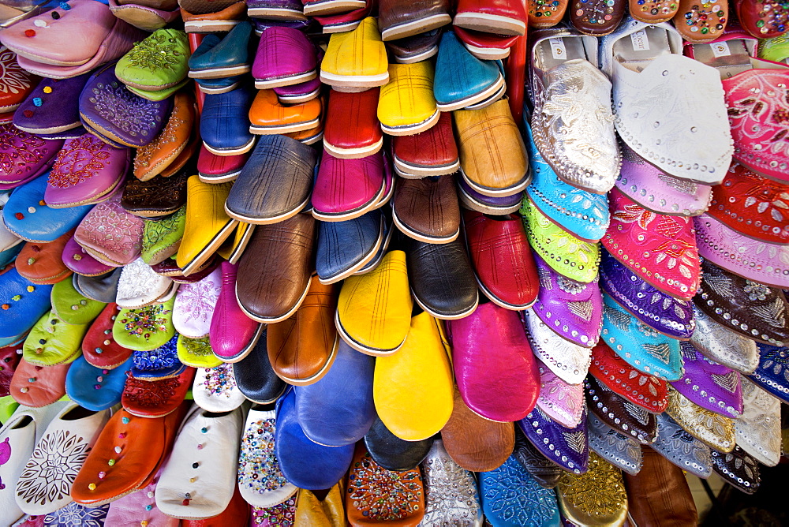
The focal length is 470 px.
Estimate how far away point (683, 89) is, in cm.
35.7
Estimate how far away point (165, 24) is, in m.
0.48
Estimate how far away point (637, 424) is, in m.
0.51
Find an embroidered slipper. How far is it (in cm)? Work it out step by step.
Pixel: (628, 380)
Opposite edges: (592, 355), (667, 405)
Size in pixels = √((667 - 592)² + (405 - 355)²) = 90 px
Actual size ≈ 9.5 cm
Depth = focal length × actual size / size in pixels = 470 × 9.5 / 90 = 49.6 cm
